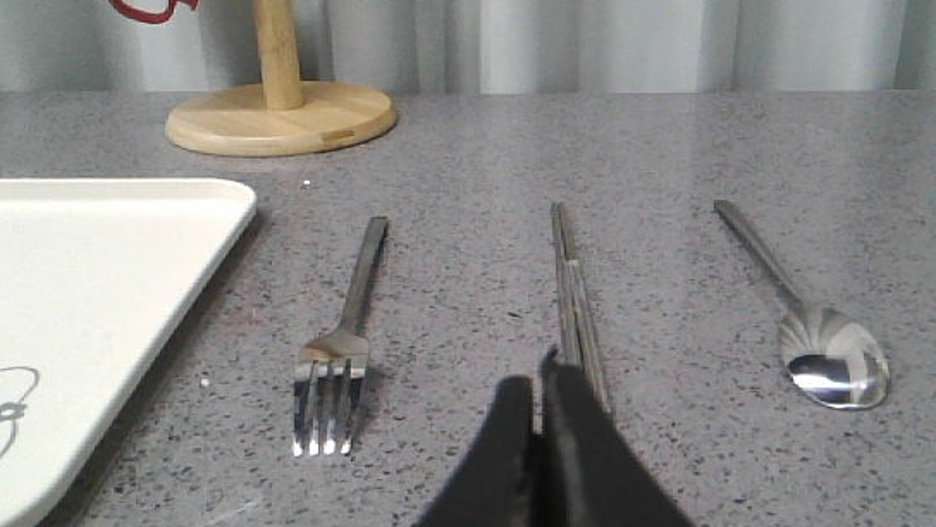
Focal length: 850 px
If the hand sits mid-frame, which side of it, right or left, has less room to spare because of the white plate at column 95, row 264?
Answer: left
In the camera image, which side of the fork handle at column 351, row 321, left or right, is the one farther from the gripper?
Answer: left
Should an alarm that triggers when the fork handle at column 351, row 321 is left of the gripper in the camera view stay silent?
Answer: no
